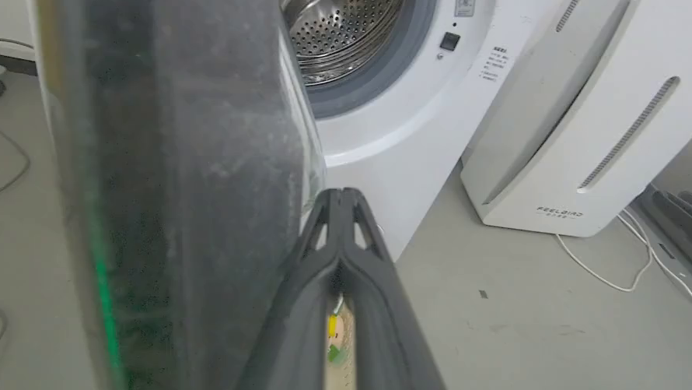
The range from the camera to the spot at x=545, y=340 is 80 cm.
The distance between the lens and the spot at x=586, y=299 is 93 cm.
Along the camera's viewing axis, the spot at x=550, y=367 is 76 cm out.
